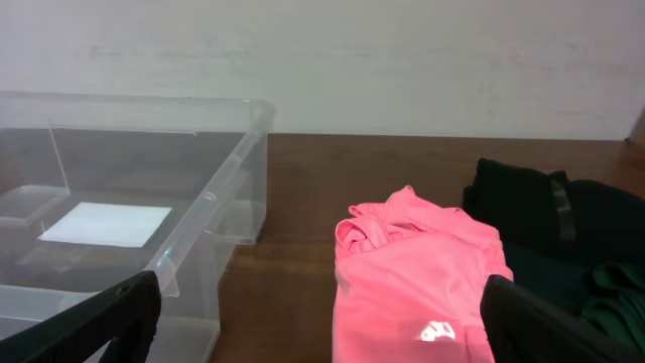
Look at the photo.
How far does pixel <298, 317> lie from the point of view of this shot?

The camera is 28.3 centimetres from pixel <298, 317>.

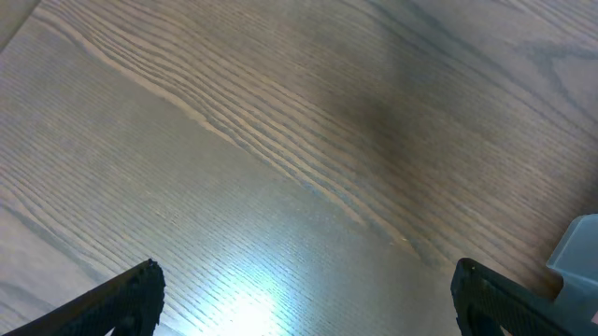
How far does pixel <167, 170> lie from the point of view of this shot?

The camera is 31.9 centimetres from pixel <167, 170>.

